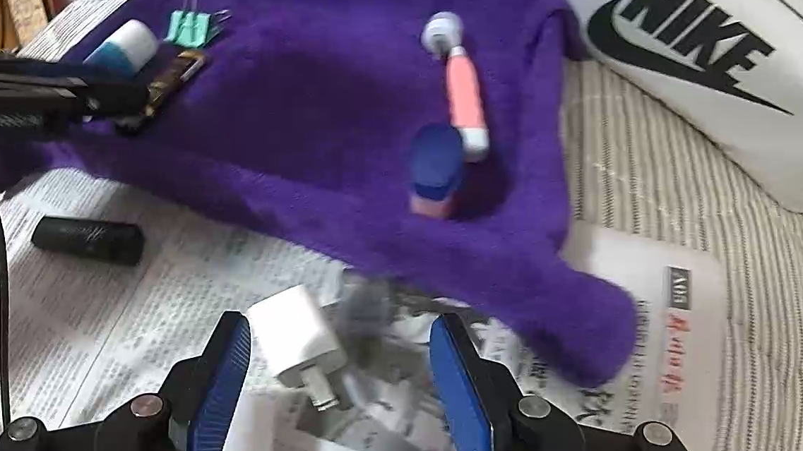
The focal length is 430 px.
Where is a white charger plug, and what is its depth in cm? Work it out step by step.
Position in the image: (301, 348)
Edges: (269, 369), (334, 333)
Span in pixels = √((334 - 269)² + (369 - 333)²) = 74 px
Actual span ≈ 2.6 cm
Depth = focal length · actual span / span in pixels = 430 · 2.6 / 74 = 15.1 cm
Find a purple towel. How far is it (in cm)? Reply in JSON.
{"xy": [289, 137], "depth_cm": 23.1}
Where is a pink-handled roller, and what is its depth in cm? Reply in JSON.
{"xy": [443, 32], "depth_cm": 24.5}
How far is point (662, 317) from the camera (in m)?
0.148
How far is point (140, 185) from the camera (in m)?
0.217
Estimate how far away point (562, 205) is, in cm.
15.2
